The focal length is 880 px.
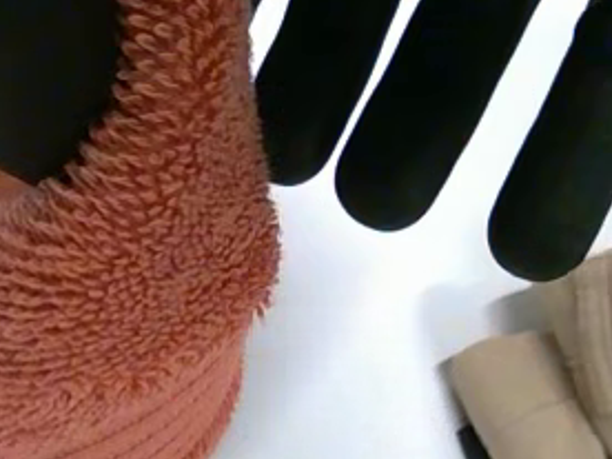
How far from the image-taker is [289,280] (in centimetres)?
31.2

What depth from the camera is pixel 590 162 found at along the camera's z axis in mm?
124

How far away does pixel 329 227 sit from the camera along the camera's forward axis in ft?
1.09

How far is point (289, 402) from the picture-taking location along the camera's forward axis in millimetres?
294

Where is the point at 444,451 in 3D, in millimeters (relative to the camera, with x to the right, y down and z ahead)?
(52, 84, 329)

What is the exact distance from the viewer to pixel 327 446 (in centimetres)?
29.7

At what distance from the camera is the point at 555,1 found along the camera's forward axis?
1.661ft

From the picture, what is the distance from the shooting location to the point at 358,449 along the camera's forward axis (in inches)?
11.99

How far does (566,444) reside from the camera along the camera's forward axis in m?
0.31

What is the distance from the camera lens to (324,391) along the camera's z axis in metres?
0.30
